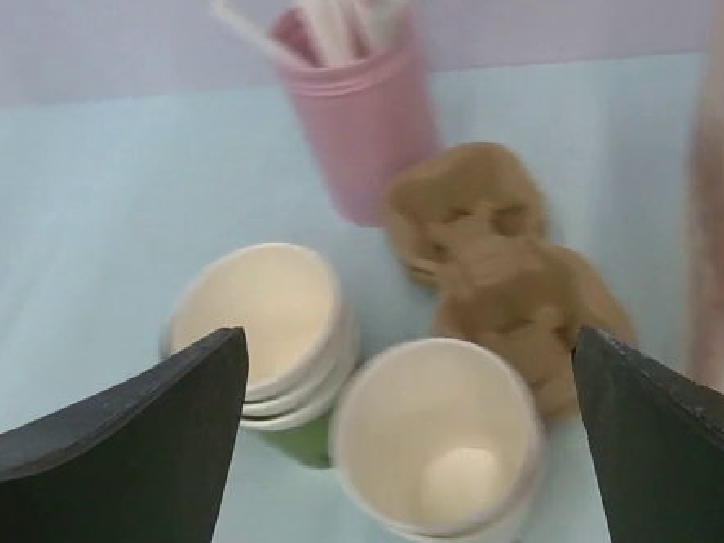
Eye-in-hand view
What depth does the camera see the point at (669,28) at, in m? Tell me briefly.
Estimated at 0.552 m.

What depth does the camera see the point at (82,410) at, in m? Tell me briefly.
Estimated at 0.099 m.

What depth does the camera see the point at (183,462) at, in m? Tell me briefly.
Estimated at 0.114 m.

What depth does the camera see the green cup at (312,444) at, in m? Tell me briefly.
Estimated at 0.354 m.

What depth does the camera see the point at (286,118) at, in m? Tell me briefly.
Estimated at 0.637 m.

What depth does the camera see the white cup at (439,452) at, in m? Tell me briefly.
Estimated at 0.339 m.

